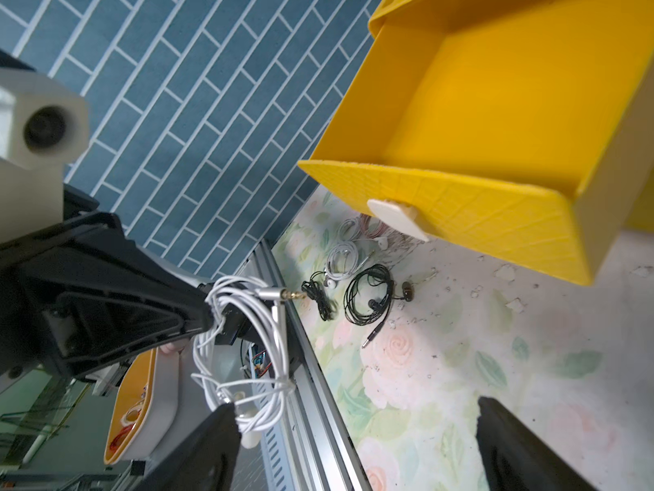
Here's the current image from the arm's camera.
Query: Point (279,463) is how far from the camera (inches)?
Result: around 14.7 in
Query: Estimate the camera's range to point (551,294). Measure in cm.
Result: around 23.6 cm
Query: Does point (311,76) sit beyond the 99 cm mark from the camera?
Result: no
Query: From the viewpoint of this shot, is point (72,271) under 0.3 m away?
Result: yes
